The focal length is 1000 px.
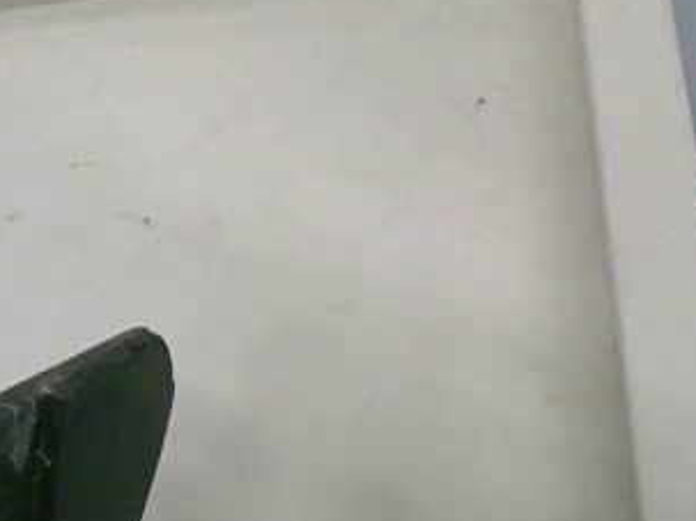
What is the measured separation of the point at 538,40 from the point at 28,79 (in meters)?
0.111

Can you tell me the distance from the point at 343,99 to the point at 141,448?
81 millimetres

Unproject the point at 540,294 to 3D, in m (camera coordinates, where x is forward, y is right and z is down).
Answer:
(0.167, 0.033, 0.006)

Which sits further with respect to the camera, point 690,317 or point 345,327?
point 345,327

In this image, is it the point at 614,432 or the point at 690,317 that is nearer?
the point at 690,317

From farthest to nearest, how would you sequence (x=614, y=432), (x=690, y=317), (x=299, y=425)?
1. (x=299, y=425)
2. (x=614, y=432)
3. (x=690, y=317)

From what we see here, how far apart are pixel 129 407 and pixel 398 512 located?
5.0cm

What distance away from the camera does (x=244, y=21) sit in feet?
0.691

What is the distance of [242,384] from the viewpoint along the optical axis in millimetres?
184

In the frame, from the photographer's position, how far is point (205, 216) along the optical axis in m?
0.199

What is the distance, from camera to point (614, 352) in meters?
0.157

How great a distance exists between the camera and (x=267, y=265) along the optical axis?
7.48 inches

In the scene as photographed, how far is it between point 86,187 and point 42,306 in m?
0.026

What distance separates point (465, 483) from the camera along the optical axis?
162mm

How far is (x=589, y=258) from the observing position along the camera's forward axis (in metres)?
0.165

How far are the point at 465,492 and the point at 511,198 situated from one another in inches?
2.02

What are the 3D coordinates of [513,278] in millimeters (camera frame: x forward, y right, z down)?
(169, 29, 3)

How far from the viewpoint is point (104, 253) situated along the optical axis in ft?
0.669

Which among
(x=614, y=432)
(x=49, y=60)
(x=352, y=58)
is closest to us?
(x=614, y=432)

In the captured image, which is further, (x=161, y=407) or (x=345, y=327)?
(x=345, y=327)

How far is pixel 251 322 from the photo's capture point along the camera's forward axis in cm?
18.7

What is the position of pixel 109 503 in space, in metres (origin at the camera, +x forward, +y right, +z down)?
(0.134, -0.030, 0.031)
